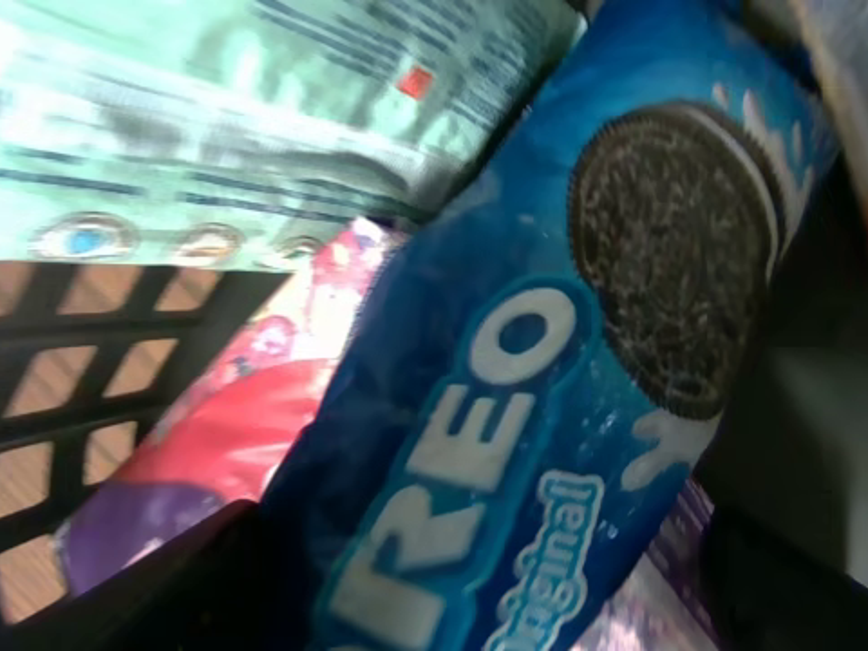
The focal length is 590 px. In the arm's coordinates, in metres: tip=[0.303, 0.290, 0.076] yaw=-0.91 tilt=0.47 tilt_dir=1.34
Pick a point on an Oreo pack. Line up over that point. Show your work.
Oreo pack: at (494, 416)
Going straight down, the gripper lands at: (474, 534)
Error right in the image ~ 0.006 m
Error up in the image ~ 0.023 m
Image right, in the arm's axes = (cos(yaw), sin(yaw)) = (cos(-0.91), sin(-0.91)) = (0.614, -0.790)
Image up, in the arm's axes = (-sin(yaw), cos(yaw)) = (0.790, 0.614)
Move = error right * image right + error up * image up = 0.006 * (0.614, -0.790) + 0.023 * (0.790, 0.614) = (0.022, 0.009) m
New position = tip + move = (0.303, 0.290) + (0.022, 0.009) = (0.325, 0.299) m
Distance to move = sqrt(0.022**2 + 0.009**2) = 0.024 m
Already lined up (within 0.02 m)? 0.024 >= 0.02, so no
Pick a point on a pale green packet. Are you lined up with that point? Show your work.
Pale green packet: at (223, 109)
Going straight down, the gripper lands at: (474, 534)
Error right in the image ~ -0.030 m
Error up in the image ~ 0.065 m
Image right, in the arm's axes = (cos(yaw), sin(yaw)) = (cos(-0.91), sin(-0.91)) = (0.614, -0.790)
Image up, in the arm's axes = (-sin(yaw), cos(yaw)) = (0.790, 0.614)
Move = error right * image right + error up * image up = -0.030 * (0.614, -0.790) + 0.065 * (0.790, 0.614) = (0.033, 0.064) m
New position = tip + move = (0.303, 0.290) + (0.033, 0.064) = (0.336, 0.354) m
Distance to move = sqrt(0.033**2 + 0.064**2) = 0.072 m
Lined up (within 0.02 m)? 0.072 >= 0.02, so no
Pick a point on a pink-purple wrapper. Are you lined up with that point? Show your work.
Pink-purple wrapper: at (207, 451)
Going straight down, the gripper lands at: (474, 534)
Error right in the image ~ -0.059 m
Error up in the image ~ 0.005 m
Image right, in the arm's axes = (cos(yaw), sin(yaw)) = (cos(-0.91), sin(-0.91)) = (0.614, -0.790)
Image up, in the arm's axes = (-sin(yaw), cos(yaw)) = (0.790, 0.614)
Move = error right * image right + error up * image up = -0.059 * (0.614, -0.790) + 0.005 * (0.790, 0.614) = (-0.032, 0.050) m
New position = tip + move = (0.303, 0.290) + (-0.032, 0.050) = (0.271, 0.340) m
Distance to move = sqrt((-0.032)**2 + 0.050**2) = 0.059 m
Lined up (within 0.02 m)? 0.059 >= 0.02, so no
